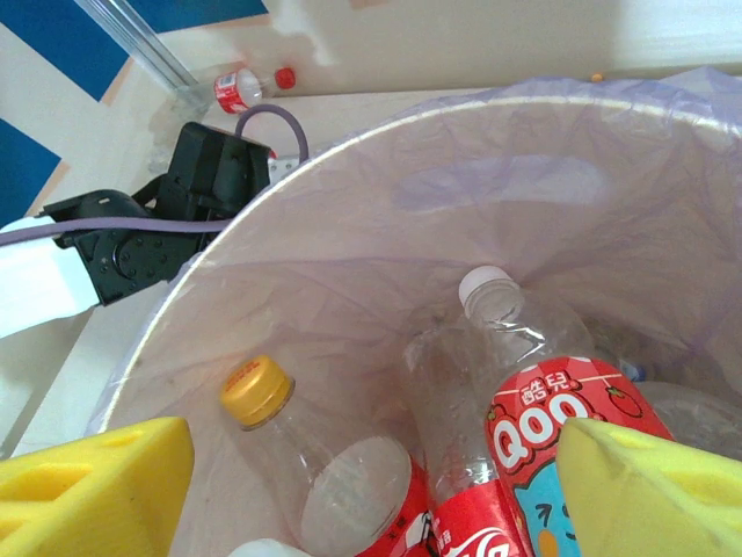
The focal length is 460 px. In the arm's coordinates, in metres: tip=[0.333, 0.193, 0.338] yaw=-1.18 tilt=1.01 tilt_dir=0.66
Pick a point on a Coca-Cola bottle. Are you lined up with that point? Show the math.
Coca-Cola bottle: at (472, 516)
Spot straight below the gripper: (485, 483)
Gap right in the picture ≈ -0.007 m
Gap up in the picture ≈ -0.012 m
Picture right, in the arm's axes = (cos(yaw), sin(yaw)) = (cos(-1.18), sin(-1.18)) = (0.381, -0.925)
Picture up, in the arm's axes = (-sin(yaw), cos(yaw)) = (0.925, 0.381)
Move = gap right × picture right + gap up × picture up = -0.007 × (0.381, -0.925) + (-0.012) × (0.925, 0.381) = (-0.014, 0.002) m
New position = tip + move = (0.333, 0.193) + (-0.014, 0.002) = (0.319, 0.195) m
Distance to move = √((-0.014)² + 0.002²) = 0.014 m
Lined up (within 0.02 m)? 0.014 < 0.02, so yes
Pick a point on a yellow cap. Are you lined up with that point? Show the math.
Yellow cap: at (259, 388)
Spot straight below the gripper: (485, 483)
Gap right in the picture ≈ -0.087 m
Gap up in the picture ≈ 0.038 m
Picture right, in the arm's axes = (cos(yaw), sin(yaw)) = (cos(-1.18), sin(-1.18)) = (0.381, -0.925)
Picture up, in the arm's axes = (-sin(yaw), cos(yaw)) = (0.925, 0.381)
Move = gap right × picture right + gap up × picture up = -0.087 × (0.381, -0.925) + 0.038 × (0.925, 0.381) = (0.002, 0.095) m
New position = tip + move = (0.333, 0.193) + (0.002, 0.095) = (0.335, 0.288) m
Distance to move = √(0.002² + 0.095²) = 0.095 m
Lined up (within 0.02 m)? 0.095 ≥ 0.02, so no
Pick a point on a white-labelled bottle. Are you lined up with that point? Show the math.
White-labelled bottle: at (346, 484)
Spot straight below the gripper: (485, 483)
Gap right in the picture ≈ -0.067 m
Gap up in the picture ≈ 0.002 m
Picture right, in the arm's axes = (cos(yaw), sin(yaw)) = (cos(-1.18), sin(-1.18)) = (0.381, -0.925)
Picture up, in the arm's axes = (-sin(yaw), cos(yaw)) = (0.925, 0.381)
Move = gap right × picture right + gap up × picture up = -0.067 × (0.381, -0.925) + 0.002 × (0.925, 0.381) = (-0.024, 0.063) m
New position = tip + move = (0.333, 0.193) + (-0.024, 0.063) = (0.309, 0.256) m
Distance to move = √((-0.024)² + 0.063²) = 0.067 m
Lined up (within 0.02 m)? 0.067 ≥ 0.02, so no
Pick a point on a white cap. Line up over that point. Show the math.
White cap: at (488, 273)
Spot straight below the gripper: (485, 483)
Gap right in the picture ≈ 0.012 m
Gap up in the picture ≈ 0.101 m
Picture right, in the arm's axes = (cos(yaw), sin(yaw)) = (cos(-1.18), sin(-1.18)) = (0.381, -0.925)
Picture up, in the arm's axes = (-sin(yaw), cos(yaw)) = (0.925, 0.381)
Move = gap right × picture right + gap up × picture up = 0.012 × (0.381, -0.925) + 0.101 × (0.925, 0.381) = (0.098, 0.027) m
New position = tip + move = (0.333, 0.193) + (0.098, 0.027) = (0.431, 0.220) m
Distance to move = √(0.098² + 0.027²) = 0.102 m
Lined up already (within 0.02 m)? 0.102 ≥ 0.02, so no
